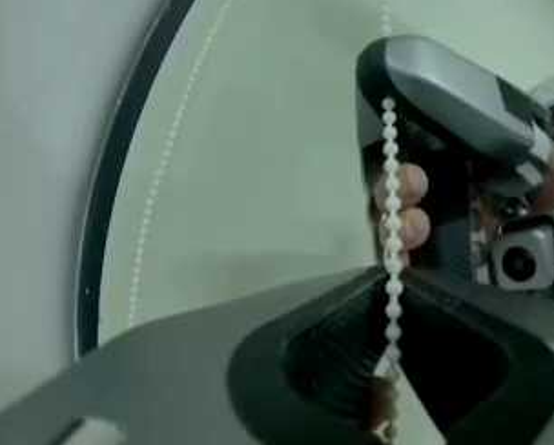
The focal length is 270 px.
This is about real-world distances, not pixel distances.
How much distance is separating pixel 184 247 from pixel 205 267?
0.085 feet

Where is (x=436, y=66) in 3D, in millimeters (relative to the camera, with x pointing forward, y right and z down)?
(74, 54, -54)

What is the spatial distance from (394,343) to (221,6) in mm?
333

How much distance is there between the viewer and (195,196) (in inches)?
10.79

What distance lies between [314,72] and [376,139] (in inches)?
8.76

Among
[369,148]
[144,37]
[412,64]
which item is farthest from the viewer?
[144,37]

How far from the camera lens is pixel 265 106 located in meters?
0.28

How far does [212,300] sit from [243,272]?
3.9 cm

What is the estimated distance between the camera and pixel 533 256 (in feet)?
0.32

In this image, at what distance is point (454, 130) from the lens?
8.8 centimetres

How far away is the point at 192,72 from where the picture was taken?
10.17 inches

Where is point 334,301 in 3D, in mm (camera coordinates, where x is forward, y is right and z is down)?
(86, 16, 24)

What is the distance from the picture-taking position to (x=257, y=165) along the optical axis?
28.6 cm

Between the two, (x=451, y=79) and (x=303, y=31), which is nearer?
(x=451, y=79)

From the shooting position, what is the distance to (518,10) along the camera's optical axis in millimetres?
412

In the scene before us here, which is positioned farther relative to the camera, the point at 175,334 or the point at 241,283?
the point at 241,283

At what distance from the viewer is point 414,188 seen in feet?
0.36

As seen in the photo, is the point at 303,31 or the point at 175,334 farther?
the point at 303,31

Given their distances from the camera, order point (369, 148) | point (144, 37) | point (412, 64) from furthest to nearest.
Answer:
point (144, 37)
point (369, 148)
point (412, 64)

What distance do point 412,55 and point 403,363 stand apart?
0.400 ft

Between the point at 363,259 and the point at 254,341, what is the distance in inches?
10.93

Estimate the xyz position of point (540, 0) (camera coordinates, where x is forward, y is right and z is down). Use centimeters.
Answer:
(45.9, 91.1, -78.5)

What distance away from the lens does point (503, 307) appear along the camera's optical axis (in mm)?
60
